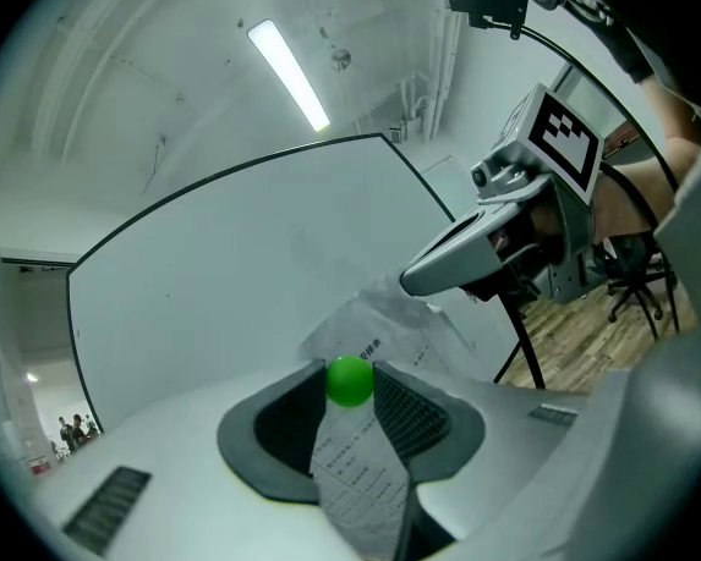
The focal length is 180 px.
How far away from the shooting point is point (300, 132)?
2.185 m

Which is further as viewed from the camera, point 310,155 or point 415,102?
point 415,102

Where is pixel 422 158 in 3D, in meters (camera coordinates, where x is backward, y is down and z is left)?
(-2.668, -2.089, -1.244)

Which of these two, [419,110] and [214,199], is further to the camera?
[419,110]

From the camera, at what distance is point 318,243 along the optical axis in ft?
1.331

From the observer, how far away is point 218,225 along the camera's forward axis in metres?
0.364

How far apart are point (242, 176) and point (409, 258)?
0.488 m

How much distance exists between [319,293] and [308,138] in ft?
9.920

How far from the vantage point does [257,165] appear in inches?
16.68

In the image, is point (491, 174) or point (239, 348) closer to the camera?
point (491, 174)

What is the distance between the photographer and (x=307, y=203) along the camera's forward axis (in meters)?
0.426

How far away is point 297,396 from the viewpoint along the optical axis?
81 mm

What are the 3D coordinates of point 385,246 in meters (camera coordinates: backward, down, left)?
(-0.442, -0.084, -0.087)

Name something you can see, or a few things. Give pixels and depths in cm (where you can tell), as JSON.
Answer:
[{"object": "round green magnet", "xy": [349, 379], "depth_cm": 11.2}, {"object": "paper", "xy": [388, 324]}]

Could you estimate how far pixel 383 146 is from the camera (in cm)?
55.1

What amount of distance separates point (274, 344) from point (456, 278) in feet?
1.077

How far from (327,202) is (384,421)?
45.1cm

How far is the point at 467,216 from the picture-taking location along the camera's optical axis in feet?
0.505
